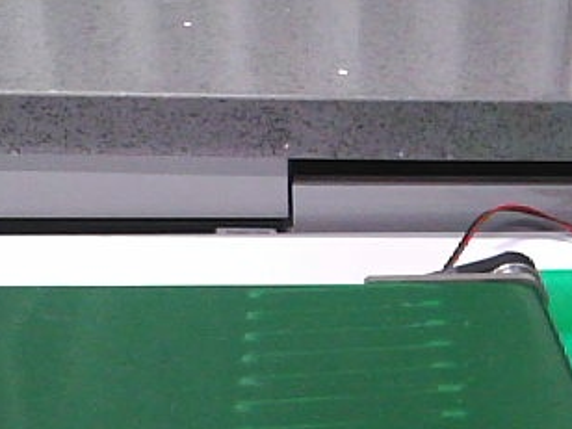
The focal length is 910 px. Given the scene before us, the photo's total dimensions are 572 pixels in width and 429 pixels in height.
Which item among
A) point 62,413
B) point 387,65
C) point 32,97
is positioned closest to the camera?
point 62,413

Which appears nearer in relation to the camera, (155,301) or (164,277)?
(155,301)

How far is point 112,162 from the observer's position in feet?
1.753

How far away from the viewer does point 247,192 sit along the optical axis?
0.540 metres

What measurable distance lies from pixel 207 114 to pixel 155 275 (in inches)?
3.71

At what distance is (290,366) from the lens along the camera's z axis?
33.7 centimetres

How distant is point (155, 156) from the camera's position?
53.1cm

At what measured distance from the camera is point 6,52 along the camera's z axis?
57.2 cm

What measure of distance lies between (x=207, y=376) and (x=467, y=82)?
0.265 meters

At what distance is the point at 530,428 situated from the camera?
0.298m

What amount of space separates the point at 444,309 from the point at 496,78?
0.205 metres

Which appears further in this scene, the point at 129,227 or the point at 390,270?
the point at 129,227

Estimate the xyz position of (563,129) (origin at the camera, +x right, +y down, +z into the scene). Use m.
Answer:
(0.154, -0.048, 0.497)

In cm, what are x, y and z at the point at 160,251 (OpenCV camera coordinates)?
(-7.2, 2.2, 53.6)

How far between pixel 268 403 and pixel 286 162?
0.232 m

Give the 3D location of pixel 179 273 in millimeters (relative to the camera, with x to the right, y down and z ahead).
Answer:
(-59, 34, 518)

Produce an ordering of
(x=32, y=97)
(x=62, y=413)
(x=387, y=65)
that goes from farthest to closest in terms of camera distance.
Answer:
(x=387, y=65) > (x=32, y=97) > (x=62, y=413)

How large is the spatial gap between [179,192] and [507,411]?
28.5 cm

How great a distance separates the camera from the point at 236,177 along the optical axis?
53.5 cm

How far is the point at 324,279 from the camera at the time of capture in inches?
19.98

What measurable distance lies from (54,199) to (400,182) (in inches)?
7.98

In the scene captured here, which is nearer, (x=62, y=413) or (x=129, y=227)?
(x=62, y=413)

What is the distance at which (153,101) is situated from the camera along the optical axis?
1.653 feet
